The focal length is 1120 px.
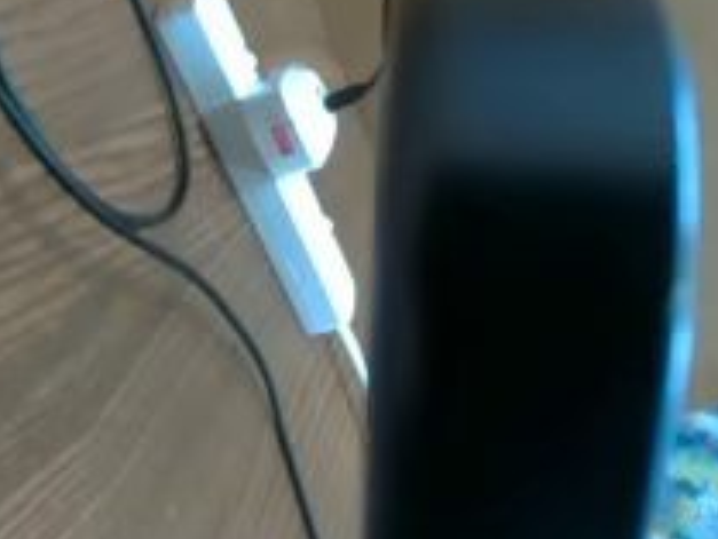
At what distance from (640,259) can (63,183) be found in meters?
0.401

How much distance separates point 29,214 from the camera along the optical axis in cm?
39.5

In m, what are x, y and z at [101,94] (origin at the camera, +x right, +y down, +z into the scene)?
(-0.111, -0.075, 0.485)

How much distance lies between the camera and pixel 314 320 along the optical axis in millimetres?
648

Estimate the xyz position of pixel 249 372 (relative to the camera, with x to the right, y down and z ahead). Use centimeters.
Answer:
(-5.3, 5.0, 54.7)

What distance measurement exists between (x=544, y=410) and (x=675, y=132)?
0.012m

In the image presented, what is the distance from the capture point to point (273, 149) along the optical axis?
58.6cm

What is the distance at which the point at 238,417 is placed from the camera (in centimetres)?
52.1

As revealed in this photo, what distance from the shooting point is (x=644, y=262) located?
4.3 cm

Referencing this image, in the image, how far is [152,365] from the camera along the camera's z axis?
451mm

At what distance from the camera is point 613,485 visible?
4.6 centimetres

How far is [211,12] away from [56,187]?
19.9cm

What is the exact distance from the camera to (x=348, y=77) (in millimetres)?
987

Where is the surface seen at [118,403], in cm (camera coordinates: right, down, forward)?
(-8.9, 5.0, 41.6)

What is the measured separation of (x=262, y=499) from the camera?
1.695 feet
